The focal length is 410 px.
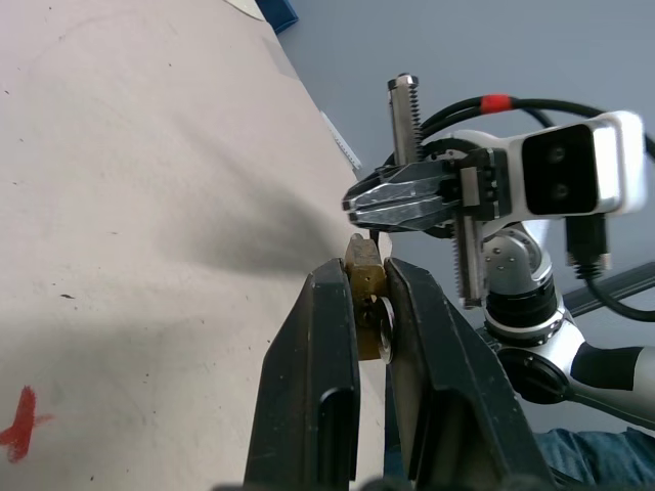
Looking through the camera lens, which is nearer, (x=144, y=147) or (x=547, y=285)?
(x=144, y=147)

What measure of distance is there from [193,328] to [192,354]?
11mm

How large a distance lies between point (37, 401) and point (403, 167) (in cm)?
14.9

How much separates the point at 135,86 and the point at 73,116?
0.061m

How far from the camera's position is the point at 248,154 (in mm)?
301

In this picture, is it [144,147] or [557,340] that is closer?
[144,147]

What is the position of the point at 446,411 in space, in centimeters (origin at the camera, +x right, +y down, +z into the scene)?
(1.8, 2.5, 6.2)

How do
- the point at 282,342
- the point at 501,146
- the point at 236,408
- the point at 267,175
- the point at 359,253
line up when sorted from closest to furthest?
the point at 282,342 < the point at 359,253 < the point at 236,408 < the point at 501,146 < the point at 267,175

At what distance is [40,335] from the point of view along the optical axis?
0.361 feet

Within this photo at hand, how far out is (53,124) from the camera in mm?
148

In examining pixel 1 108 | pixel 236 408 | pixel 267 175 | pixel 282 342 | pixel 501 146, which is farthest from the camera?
pixel 267 175

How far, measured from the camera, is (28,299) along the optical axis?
11.1 centimetres

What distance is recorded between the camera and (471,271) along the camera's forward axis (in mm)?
200

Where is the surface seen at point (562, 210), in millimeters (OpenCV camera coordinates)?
(107, -17, 182)

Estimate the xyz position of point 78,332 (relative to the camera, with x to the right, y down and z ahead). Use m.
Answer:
(-0.075, 0.026, 0.120)

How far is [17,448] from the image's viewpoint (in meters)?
0.096

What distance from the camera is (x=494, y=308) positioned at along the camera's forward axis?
0.343 metres

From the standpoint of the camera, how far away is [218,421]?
149 mm

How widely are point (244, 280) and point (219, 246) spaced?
0.022m

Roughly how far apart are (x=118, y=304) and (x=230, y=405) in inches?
2.32

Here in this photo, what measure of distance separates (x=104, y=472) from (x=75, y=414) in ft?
0.057

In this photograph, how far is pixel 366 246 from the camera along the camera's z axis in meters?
0.108

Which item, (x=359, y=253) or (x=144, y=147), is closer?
(x=359, y=253)
